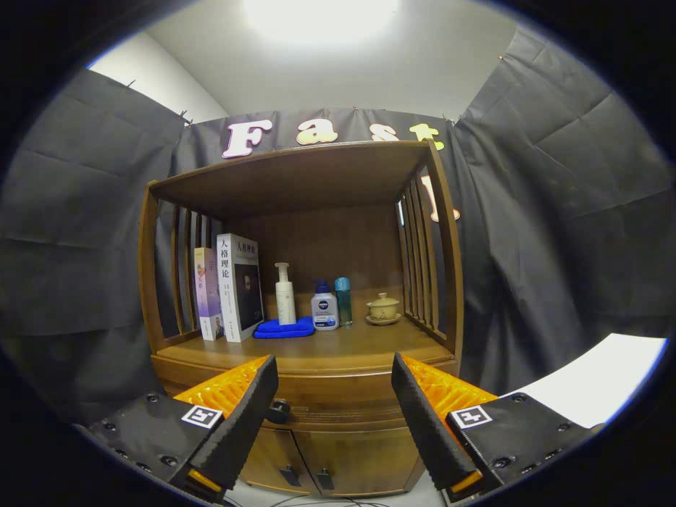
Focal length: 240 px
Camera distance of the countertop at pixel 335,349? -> about 15.6 in
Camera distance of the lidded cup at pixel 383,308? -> about 21.0 in
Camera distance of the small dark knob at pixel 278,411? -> about 10.3 in
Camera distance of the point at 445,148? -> about 52.4 in
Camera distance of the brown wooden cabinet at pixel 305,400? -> about 11.2 in
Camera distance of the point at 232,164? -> about 14.3 in
